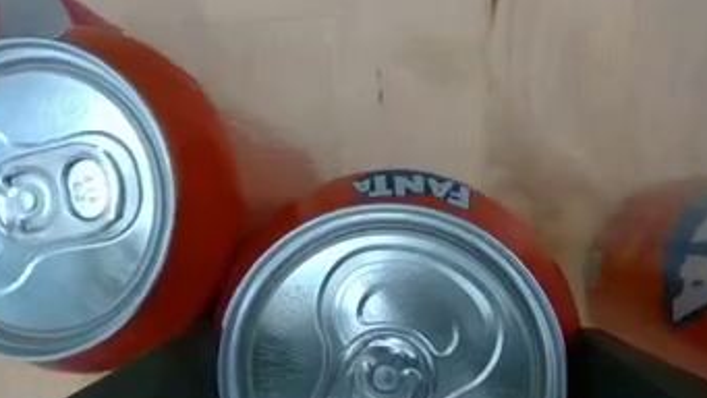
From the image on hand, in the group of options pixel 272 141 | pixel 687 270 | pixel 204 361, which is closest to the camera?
pixel 204 361

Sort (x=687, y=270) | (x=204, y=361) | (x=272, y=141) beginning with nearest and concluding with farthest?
1. (x=204, y=361)
2. (x=687, y=270)
3. (x=272, y=141)

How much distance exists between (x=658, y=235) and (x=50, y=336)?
139 millimetres

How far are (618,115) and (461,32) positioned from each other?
55 mm

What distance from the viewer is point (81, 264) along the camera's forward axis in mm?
104

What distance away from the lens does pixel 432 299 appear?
9.8 centimetres

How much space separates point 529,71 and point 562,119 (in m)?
0.018

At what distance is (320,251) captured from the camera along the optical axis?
9.9cm

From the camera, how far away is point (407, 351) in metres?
0.098

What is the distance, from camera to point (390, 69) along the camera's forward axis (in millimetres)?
222

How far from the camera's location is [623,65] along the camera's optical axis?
8.49 inches

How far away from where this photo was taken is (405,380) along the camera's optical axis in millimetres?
98

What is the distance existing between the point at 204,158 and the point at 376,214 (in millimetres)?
33

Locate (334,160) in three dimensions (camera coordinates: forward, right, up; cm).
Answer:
(22.4, -0.7, 1.2)

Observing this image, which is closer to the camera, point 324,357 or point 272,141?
point 324,357

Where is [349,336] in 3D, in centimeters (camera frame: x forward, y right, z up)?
(9.9, -0.1, -2.1)

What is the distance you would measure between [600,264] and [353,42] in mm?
104

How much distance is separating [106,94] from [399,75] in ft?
0.428

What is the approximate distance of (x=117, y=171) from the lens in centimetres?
10.5

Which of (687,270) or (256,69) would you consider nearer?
(687,270)

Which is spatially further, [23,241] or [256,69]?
[256,69]

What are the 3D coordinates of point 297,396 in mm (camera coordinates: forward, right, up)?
(99, -9, -30)

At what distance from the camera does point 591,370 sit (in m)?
0.095
